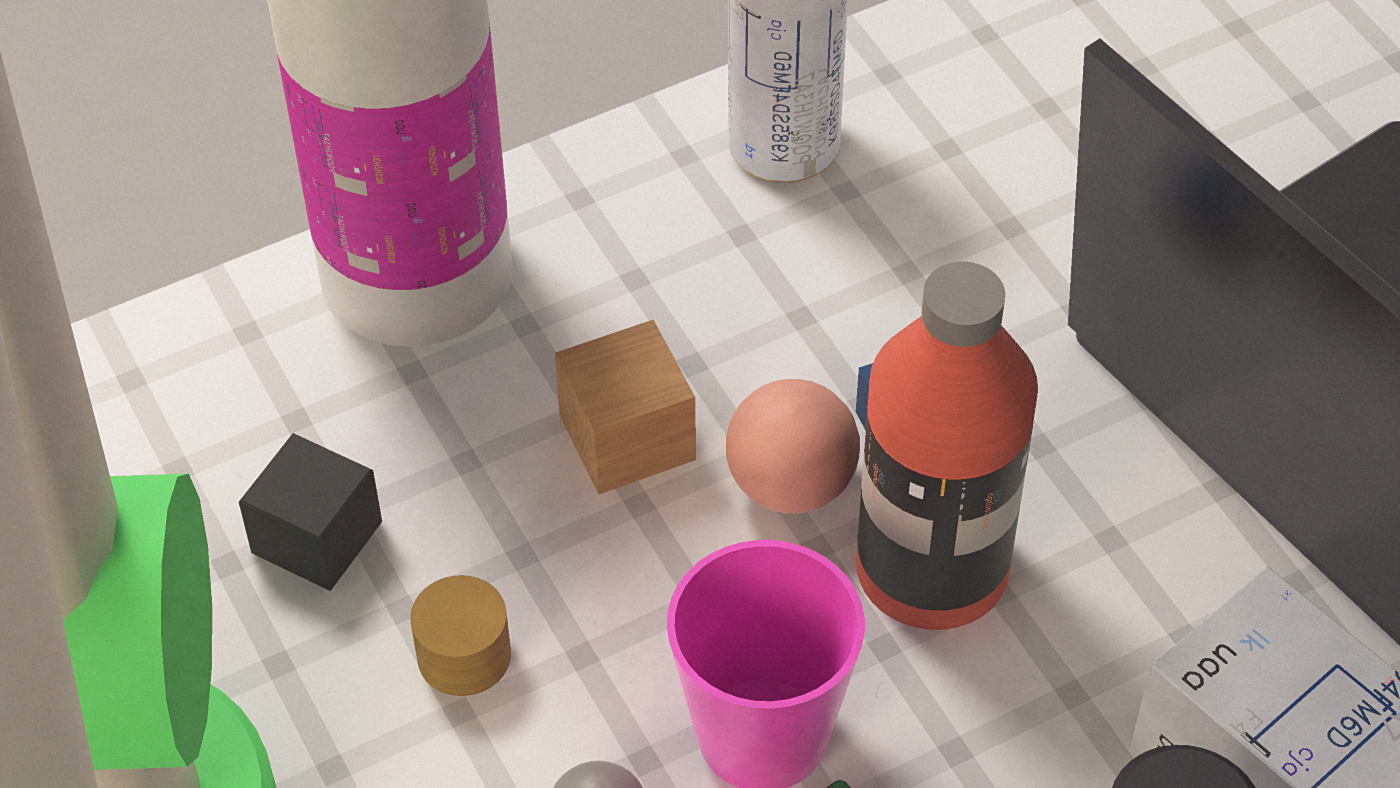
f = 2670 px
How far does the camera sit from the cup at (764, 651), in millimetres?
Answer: 1073 mm, roughly.
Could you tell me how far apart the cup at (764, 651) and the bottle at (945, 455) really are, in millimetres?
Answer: Around 124 mm.
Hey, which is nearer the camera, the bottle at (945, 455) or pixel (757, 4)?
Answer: The bottle at (945, 455), by the look of it.
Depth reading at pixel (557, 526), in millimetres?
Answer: Somewhere near 1136 mm.
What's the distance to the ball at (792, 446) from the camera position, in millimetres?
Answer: I'd say 1097 mm.
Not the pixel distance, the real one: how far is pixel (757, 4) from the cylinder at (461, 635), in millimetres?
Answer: 306 mm
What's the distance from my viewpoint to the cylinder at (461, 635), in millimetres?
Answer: Its depth is about 1068 mm.
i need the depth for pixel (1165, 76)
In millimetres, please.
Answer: About 1292 mm from the camera.
